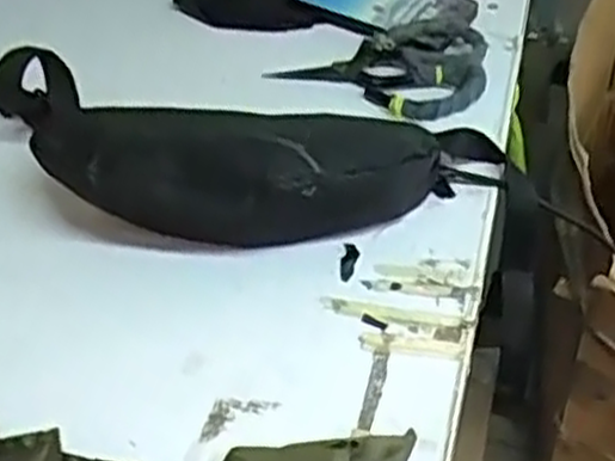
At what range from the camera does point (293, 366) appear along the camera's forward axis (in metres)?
0.59

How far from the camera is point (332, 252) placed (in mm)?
638

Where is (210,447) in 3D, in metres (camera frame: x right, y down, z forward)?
(-0.058, 0.130, 0.543)

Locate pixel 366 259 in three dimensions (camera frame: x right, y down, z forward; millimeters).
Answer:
(40, 20, 628)

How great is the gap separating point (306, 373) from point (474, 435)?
0.62m

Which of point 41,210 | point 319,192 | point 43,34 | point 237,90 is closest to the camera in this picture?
point 319,192

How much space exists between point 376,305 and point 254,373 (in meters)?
0.09

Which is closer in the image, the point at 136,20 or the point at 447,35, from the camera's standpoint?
the point at 447,35

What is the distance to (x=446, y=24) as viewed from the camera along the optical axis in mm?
770

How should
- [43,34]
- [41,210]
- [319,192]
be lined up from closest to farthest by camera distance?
[319,192]
[41,210]
[43,34]

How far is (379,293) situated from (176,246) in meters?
0.15

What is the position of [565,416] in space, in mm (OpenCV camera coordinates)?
(268, 193, 923)

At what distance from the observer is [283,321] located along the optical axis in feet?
1.99

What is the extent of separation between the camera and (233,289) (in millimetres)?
630

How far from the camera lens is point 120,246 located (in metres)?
0.67

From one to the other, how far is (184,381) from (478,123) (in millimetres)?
306

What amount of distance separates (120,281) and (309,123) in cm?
17.5

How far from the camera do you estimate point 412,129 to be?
0.69m

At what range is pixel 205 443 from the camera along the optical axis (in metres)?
0.55

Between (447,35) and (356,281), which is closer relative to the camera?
(356,281)

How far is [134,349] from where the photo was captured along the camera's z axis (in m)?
0.61

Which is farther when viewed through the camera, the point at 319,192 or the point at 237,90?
the point at 237,90

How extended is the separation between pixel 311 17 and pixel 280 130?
0.22 metres
